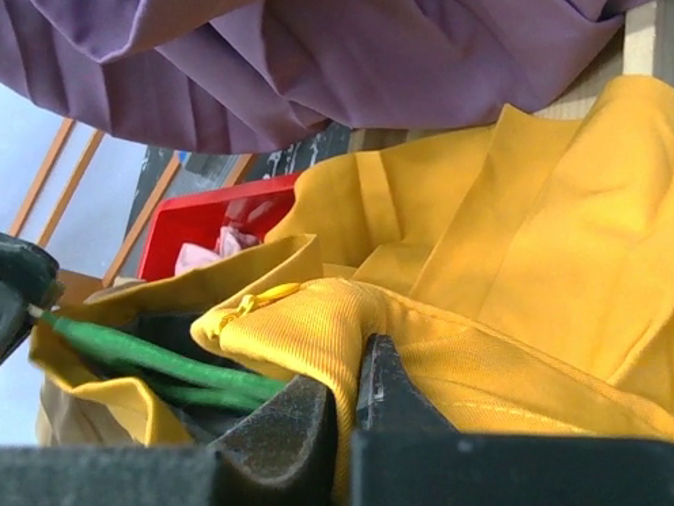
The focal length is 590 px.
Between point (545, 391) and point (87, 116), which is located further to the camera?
point (87, 116)

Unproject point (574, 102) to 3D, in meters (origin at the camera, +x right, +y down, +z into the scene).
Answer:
(0.154, -0.097, 0.372)

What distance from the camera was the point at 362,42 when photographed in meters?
0.37

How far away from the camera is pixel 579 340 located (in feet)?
0.85

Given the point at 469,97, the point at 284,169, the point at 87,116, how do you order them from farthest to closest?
1. the point at 284,169
2. the point at 87,116
3. the point at 469,97

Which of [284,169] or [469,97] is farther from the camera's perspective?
[284,169]

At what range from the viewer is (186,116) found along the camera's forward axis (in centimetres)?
46.4

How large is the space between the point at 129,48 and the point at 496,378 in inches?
7.20

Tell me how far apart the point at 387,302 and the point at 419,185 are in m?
0.28

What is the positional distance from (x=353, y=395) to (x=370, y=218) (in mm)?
355

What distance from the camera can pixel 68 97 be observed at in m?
0.42

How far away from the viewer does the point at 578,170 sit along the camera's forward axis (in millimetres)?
305

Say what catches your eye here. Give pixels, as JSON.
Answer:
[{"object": "slim green hanger", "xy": [158, 363]}]

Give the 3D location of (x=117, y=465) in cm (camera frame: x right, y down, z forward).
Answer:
(-1.2, 1.2, 3.3)

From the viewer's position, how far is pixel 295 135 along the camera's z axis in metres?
0.45

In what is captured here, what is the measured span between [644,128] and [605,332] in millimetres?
106

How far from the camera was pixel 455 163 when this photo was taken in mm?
417

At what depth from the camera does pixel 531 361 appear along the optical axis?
0.17m
